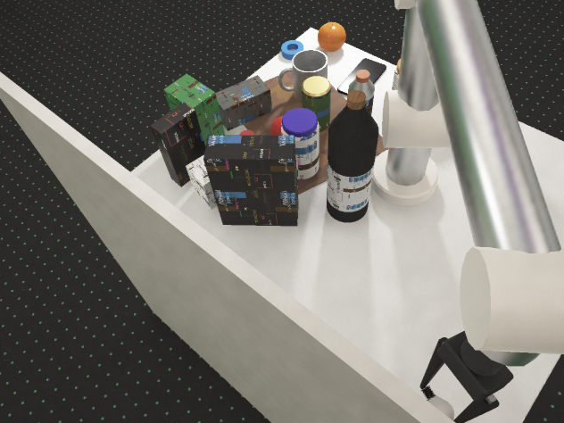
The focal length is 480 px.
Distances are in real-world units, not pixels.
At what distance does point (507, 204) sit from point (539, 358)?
0.456 metres

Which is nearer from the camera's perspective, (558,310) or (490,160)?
(558,310)

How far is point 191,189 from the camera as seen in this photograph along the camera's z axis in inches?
43.20

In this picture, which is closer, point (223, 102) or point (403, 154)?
point (403, 154)

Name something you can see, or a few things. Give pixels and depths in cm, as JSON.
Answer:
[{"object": "bottle", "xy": [351, 160], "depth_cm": 85.5}, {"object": "box", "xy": [244, 102], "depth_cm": 114.5}]

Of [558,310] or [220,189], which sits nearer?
[558,310]

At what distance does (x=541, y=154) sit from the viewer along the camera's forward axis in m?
1.091

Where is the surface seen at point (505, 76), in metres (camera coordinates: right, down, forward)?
(0.957, -0.579, 2.097)

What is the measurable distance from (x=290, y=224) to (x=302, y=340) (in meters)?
0.504

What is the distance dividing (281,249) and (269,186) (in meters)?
0.150

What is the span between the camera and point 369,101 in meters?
1.113

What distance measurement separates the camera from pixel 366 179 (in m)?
0.915

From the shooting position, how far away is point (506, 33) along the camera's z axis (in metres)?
2.256

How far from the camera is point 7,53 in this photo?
7.943 feet

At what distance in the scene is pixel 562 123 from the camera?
192.7 centimetres

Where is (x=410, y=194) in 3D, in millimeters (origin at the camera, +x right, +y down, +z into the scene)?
(265, -34, 1009)

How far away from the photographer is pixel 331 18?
2.409m

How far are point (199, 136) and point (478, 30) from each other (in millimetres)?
598
